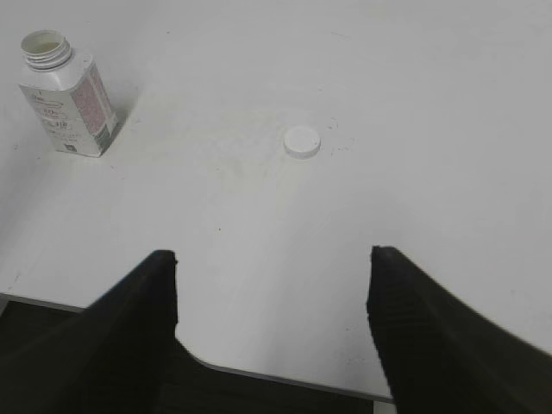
In the approach direction, what's the distance between the fingertips and the bottle? Roughly is fine. Spell it out. -> two hundred eighty-three millimetres
You're trying to reach the bottle. Move left or right? -> left
